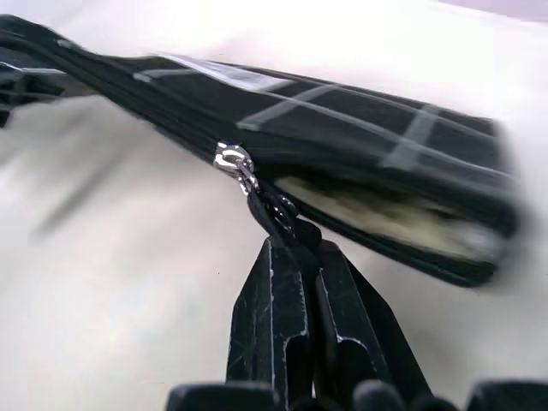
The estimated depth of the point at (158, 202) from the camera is 0.195 metres.
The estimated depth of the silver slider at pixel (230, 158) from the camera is 0.102 metres.
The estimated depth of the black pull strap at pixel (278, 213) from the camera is 0.094 metres.
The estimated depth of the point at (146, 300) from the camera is 0.168 metres.
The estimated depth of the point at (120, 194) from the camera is 0.207 metres.
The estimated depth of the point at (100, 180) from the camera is 0.217 metres.
